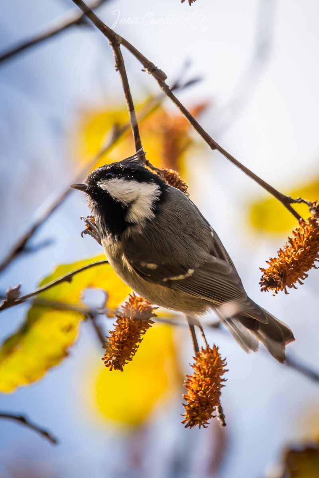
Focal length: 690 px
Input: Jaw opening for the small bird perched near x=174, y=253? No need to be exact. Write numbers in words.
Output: four centimetres
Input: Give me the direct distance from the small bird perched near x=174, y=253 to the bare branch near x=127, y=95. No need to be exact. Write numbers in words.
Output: seven centimetres
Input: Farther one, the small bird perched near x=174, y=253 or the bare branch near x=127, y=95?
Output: the small bird perched
